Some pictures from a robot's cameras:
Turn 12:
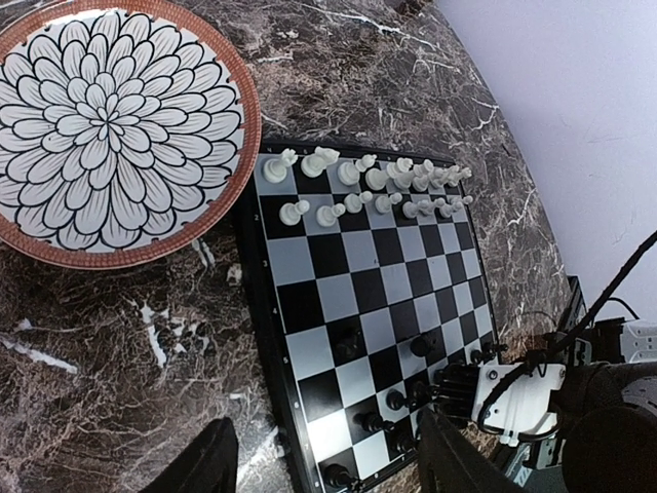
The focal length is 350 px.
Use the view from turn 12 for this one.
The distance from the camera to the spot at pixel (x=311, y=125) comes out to 304 millimetres.
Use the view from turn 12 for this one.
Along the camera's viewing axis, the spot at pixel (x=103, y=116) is 193 millimetres out.
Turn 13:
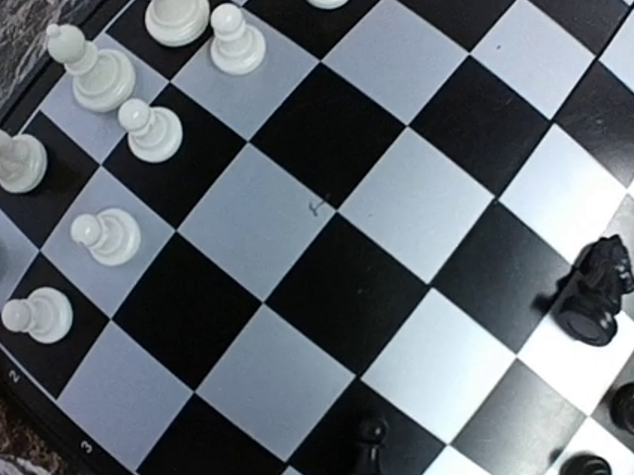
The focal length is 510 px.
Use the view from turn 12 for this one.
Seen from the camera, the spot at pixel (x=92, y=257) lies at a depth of 155 millimetres.
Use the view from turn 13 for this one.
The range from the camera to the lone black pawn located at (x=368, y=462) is 129 millimetres.
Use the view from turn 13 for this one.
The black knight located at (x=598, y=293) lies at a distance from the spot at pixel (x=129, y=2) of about 167 millimetres.
